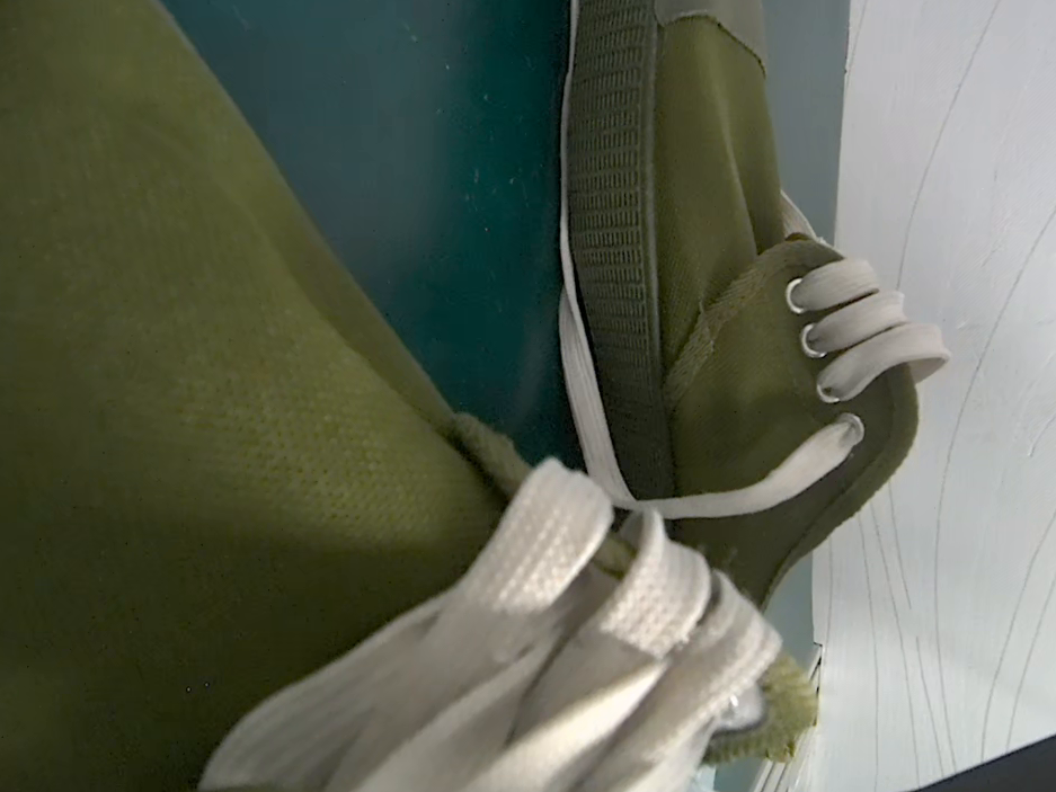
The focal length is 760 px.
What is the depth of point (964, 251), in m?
0.571
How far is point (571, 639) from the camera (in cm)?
8.7
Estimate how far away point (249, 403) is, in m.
0.086
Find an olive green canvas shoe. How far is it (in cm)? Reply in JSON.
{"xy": [747, 364], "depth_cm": 20.3}
